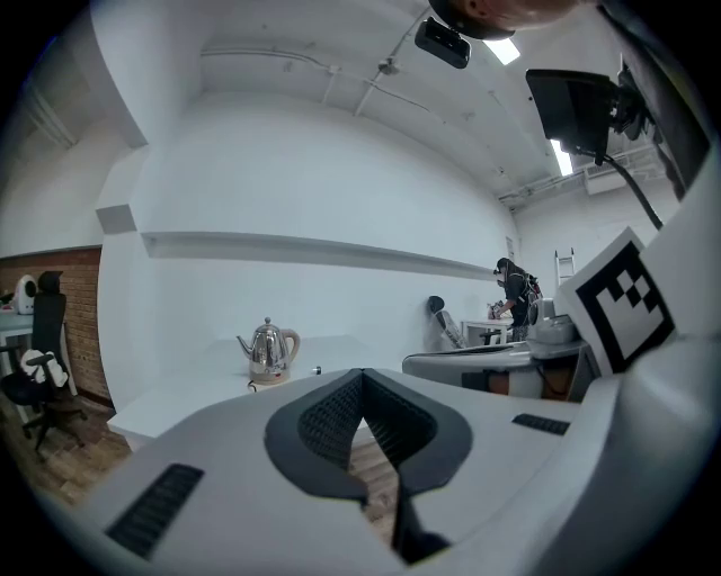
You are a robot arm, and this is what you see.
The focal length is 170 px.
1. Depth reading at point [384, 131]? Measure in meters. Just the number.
1.49
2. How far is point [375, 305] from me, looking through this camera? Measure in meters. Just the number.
1.49
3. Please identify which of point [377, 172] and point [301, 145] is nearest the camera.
point [301, 145]
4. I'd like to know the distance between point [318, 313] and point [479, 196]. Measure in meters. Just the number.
2.98
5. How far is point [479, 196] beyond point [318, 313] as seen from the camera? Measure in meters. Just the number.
0.98
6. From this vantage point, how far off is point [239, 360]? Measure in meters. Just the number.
0.68
